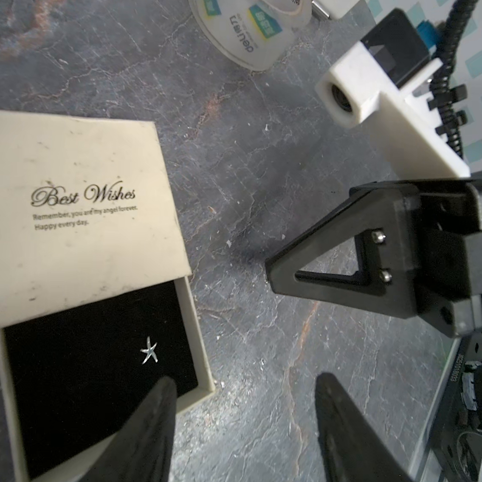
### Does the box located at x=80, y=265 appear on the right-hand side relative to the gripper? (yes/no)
no

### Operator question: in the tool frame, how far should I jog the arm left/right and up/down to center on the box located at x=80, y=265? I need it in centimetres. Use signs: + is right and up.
-6.6, 2.5

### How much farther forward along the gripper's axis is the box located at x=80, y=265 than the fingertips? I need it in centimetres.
3.5

